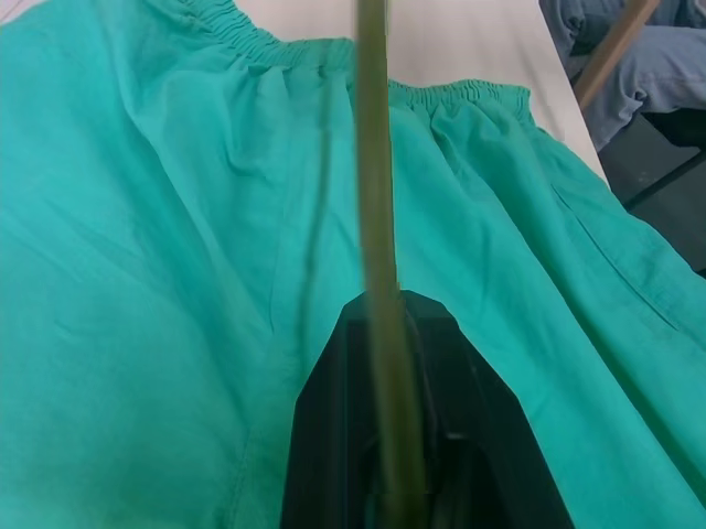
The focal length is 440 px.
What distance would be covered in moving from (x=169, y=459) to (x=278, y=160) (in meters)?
0.125

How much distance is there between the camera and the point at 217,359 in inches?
5.84

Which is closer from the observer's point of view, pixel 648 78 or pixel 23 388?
pixel 23 388

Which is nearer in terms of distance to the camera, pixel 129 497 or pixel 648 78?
pixel 129 497

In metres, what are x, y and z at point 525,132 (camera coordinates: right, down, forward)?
(0.097, -0.076, 0.244)

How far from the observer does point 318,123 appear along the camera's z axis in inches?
8.00

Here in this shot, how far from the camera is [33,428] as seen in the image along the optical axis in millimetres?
128

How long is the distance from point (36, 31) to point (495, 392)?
25.6 centimetres

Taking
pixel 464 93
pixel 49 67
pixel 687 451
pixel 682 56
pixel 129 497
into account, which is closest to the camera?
pixel 129 497

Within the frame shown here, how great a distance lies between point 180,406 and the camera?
0.138m

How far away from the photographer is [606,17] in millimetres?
894

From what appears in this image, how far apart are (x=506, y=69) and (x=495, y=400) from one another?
312mm

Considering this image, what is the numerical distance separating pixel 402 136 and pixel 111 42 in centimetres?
14.1

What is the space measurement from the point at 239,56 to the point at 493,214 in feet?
0.523

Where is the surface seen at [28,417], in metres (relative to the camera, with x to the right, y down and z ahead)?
(-0.098, 0.045, 0.129)

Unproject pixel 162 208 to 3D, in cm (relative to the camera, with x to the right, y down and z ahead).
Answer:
(-7.7, -2.3, 17.5)

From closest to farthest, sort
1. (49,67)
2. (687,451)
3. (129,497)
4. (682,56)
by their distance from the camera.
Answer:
(129,497) < (687,451) < (49,67) < (682,56)

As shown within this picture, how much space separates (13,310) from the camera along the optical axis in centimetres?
14.6

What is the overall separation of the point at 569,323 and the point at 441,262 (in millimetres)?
56

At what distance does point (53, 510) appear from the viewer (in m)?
0.118

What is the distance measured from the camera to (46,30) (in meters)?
0.204

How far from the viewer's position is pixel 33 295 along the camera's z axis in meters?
0.149

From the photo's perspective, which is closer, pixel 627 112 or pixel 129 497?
pixel 129 497
